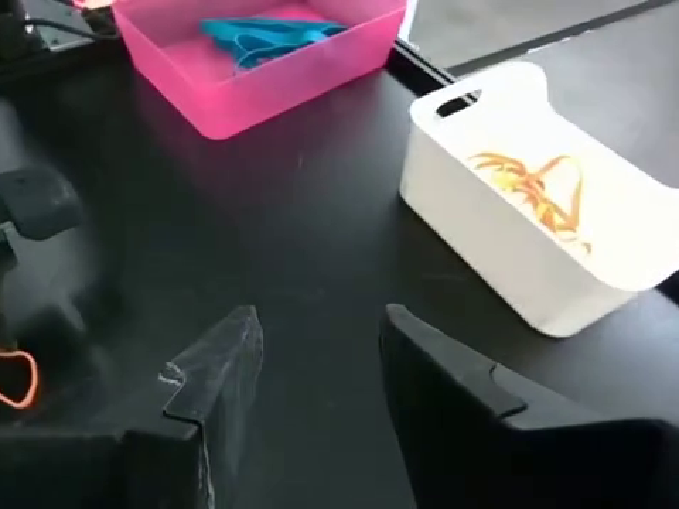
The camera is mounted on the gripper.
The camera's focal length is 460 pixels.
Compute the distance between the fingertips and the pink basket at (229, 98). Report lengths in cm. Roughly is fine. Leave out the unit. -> 33
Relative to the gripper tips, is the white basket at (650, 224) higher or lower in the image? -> higher
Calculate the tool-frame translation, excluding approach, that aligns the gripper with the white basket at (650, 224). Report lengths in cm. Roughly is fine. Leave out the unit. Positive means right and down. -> [26, 4]
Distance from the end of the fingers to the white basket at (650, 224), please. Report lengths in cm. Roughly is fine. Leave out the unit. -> 34
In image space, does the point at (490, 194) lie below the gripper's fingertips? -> no
